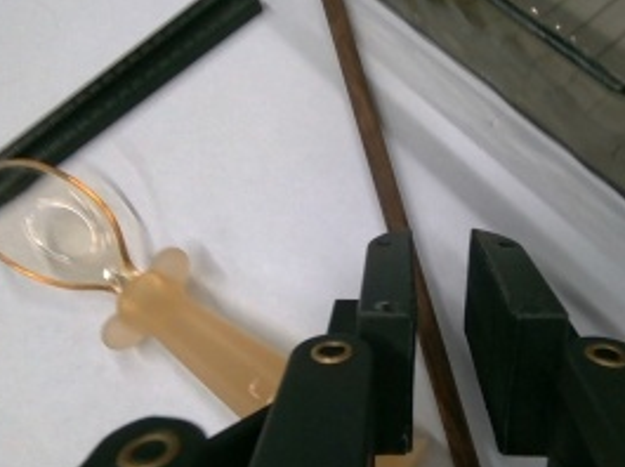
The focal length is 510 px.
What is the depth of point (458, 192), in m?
0.14
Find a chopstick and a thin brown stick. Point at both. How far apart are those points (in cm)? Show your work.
Chopstick: at (218, 15), depth ≈ 16.3 cm
Thin brown stick: at (362, 104), depth ≈ 14.6 cm
Difference in the image plane ≈ 5.7 cm
Depth difference = 16.3 - 14.6 = 1.7 cm
Distance = √(difference in the image plane² + depth difference²) = √(5.7² + 1.7²) = 5.9 cm
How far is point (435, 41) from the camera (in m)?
0.15
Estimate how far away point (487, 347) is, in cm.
8.4
